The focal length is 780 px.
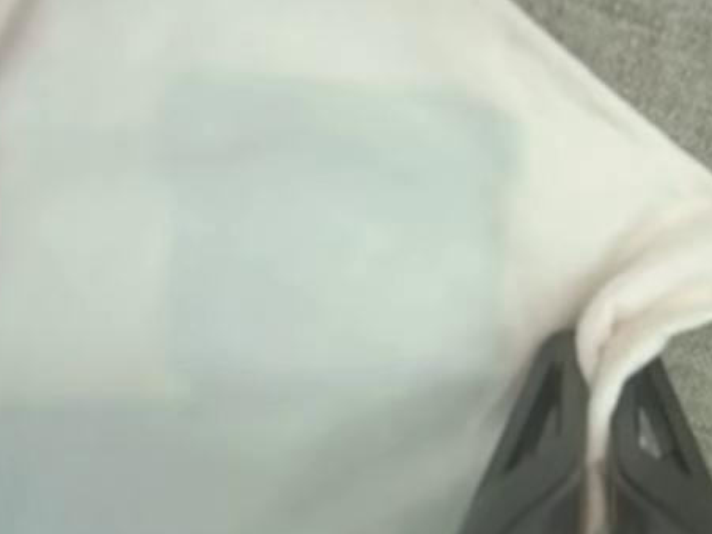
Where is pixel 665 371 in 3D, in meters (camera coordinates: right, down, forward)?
(0.035, 0.012, 0.083)

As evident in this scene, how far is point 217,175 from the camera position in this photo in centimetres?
9.2

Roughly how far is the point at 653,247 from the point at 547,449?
1.10 inches

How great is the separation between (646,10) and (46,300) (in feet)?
0.248

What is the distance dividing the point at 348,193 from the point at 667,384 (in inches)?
1.67

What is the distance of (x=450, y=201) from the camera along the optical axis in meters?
0.089

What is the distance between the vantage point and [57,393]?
0.097 meters

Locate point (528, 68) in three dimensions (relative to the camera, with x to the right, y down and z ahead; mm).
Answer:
(19, -23, 87)

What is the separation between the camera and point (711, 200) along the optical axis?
8.6cm

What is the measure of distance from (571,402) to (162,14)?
0.061 metres

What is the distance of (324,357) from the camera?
0.093m

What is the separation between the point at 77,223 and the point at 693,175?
0.070 meters

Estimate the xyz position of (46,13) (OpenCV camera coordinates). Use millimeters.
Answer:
(-32, -27, 93)

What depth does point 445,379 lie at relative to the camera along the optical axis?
3.62 inches

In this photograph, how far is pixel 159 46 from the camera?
91 mm

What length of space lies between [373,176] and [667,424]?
4.3cm

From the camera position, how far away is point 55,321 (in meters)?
0.096

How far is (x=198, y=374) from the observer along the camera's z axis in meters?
0.095
